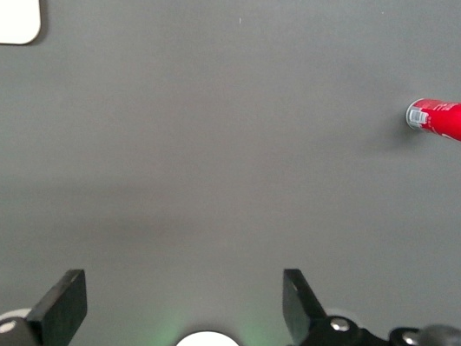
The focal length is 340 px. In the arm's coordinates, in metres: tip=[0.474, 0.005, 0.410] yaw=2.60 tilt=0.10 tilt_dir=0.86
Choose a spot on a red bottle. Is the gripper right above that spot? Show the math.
Red bottle: pixel (451, 120)
Going straight down, the gripper lands at: (201, 136)
Error right in the image ≈ 0.329 m
Error up in the image ≈ 0.032 m
Image right, in the arm's axes = (cos(yaw), sin(yaw)) = (cos(2.60), sin(2.60)) = (-0.857, 0.516)
Image up, in the arm's axes = (-sin(yaw), cos(yaw)) = (-0.516, -0.857)
Move = error right × image right + error up × image up = 0.329 × (-0.857, 0.516) + 0.032 × (-0.516, -0.857) = (-0.298, 0.142) m
New position = tip + move = (0.474, 0.005) + (-0.298, 0.142) = (0.176, 0.147) m
Length of the move = √((-0.298)² + 0.142²) = 0.330 m
Lined up (within 0.02 m)? 0.330 ≥ 0.02, so no
